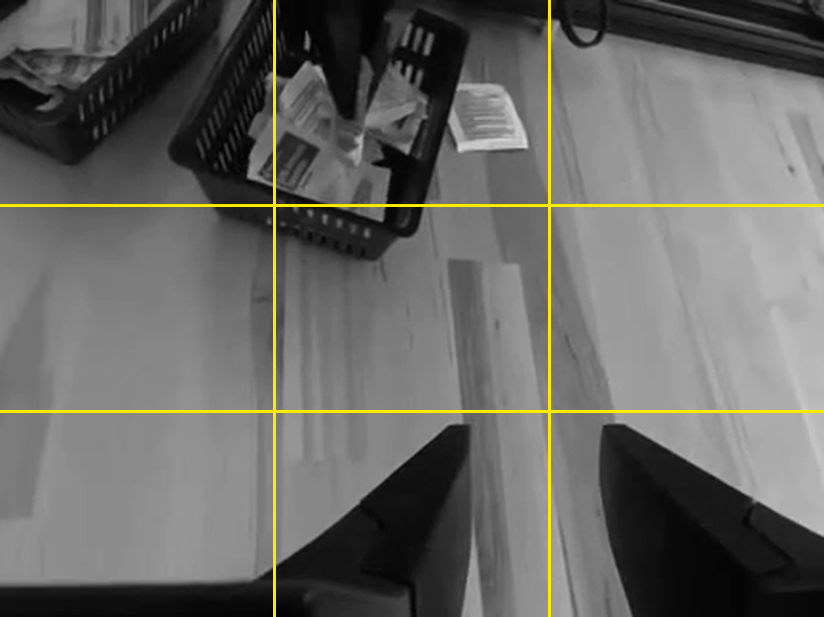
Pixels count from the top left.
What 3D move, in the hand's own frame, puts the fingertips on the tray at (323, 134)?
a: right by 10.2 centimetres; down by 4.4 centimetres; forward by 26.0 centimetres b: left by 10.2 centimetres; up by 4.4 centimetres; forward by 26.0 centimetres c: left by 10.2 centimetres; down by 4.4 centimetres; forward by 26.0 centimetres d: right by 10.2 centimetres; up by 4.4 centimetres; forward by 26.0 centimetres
b: left by 10.2 centimetres; up by 4.4 centimetres; forward by 26.0 centimetres
